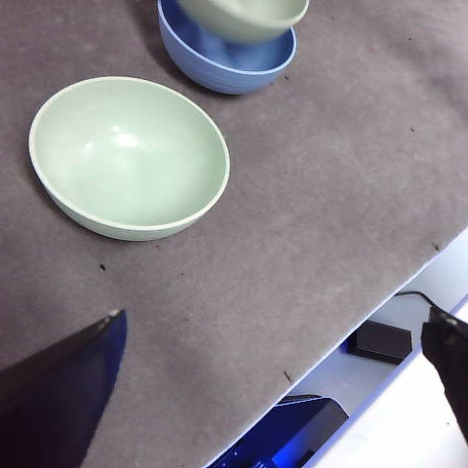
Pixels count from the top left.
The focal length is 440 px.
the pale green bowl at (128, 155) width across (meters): 0.134
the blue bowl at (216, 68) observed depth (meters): 0.402
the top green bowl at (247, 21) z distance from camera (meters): 0.402
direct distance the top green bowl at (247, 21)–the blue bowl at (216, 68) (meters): 0.050
